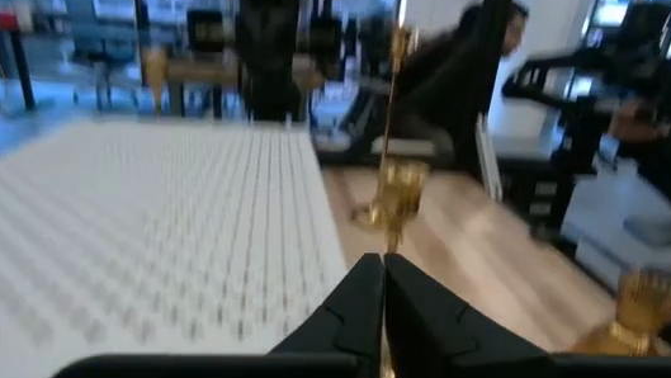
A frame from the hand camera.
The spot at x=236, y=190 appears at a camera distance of 28.4 cm.
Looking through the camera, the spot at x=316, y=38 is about 55.5 cm away.
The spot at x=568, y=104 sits 83.5 cm from the camera.
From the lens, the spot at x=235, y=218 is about 24.5 cm away.
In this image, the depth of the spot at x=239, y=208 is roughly 25.9 cm.
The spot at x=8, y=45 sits 360.7 cm from the camera.
